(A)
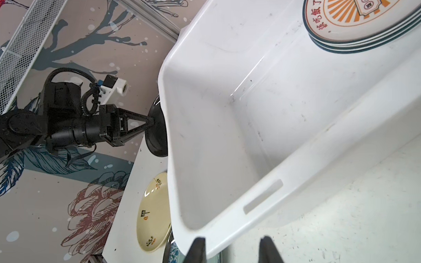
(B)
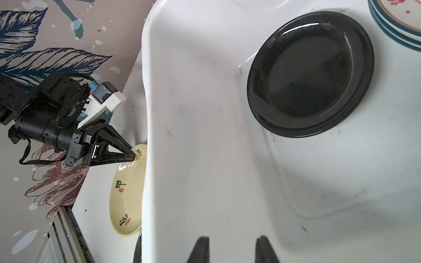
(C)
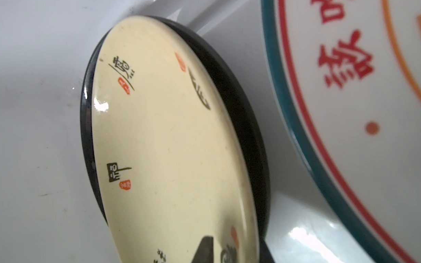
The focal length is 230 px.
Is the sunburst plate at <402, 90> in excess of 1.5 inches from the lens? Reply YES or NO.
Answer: YES
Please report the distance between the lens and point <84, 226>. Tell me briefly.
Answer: Approximately 7.9 inches.
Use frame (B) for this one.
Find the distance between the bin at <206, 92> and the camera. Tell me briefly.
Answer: Close to 12.0 inches.
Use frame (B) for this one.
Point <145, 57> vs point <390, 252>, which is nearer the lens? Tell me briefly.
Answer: Point <390, 252> is in front.
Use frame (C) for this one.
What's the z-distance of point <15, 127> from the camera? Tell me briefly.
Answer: About 7.3 inches from the camera.
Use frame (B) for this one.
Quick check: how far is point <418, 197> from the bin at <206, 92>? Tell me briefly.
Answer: I'd say 9.4 inches.
